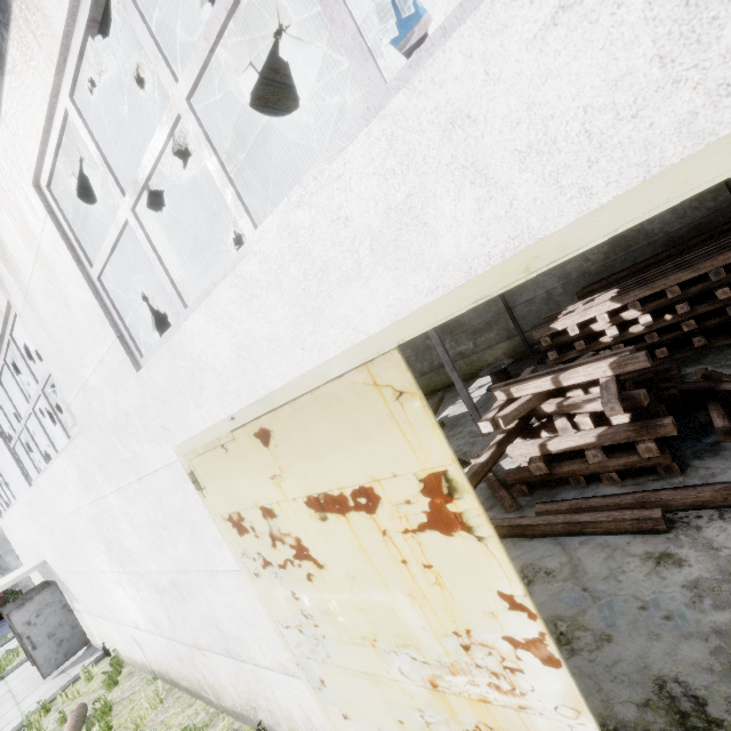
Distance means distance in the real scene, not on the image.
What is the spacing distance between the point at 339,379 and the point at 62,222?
354 centimetres

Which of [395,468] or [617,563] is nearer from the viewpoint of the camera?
[395,468]

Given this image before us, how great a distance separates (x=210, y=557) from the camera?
4141 mm

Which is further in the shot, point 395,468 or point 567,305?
point 567,305

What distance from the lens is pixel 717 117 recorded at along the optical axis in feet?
3.52

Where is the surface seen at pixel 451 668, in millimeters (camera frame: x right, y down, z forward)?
(577, 2030, 2447)

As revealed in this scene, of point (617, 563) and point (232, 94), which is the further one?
point (232, 94)

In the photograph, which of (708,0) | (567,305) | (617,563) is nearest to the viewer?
(708,0)

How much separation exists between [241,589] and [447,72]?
469cm

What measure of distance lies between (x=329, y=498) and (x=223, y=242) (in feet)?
31.2

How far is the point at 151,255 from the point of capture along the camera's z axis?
2971 mm

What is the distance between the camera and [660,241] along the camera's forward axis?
44.2 feet

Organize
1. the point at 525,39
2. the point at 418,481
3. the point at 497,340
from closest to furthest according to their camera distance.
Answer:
1. the point at 525,39
2. the point at 418,481
3. the point at 497,340

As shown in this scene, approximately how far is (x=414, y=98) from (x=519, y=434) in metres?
7.25

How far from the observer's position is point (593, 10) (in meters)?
1.14

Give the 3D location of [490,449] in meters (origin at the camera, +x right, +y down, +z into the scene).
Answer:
(2.51, 1.68, 7.34)

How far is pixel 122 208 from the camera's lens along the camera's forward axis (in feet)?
9.77

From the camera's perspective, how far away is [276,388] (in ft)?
8.20

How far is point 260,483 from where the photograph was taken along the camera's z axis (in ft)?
9.83

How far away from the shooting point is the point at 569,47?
120cm

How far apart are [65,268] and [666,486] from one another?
327 inches

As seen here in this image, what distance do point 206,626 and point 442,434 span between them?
513 cm

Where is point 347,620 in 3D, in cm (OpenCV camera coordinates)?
(-14, 206, 295)
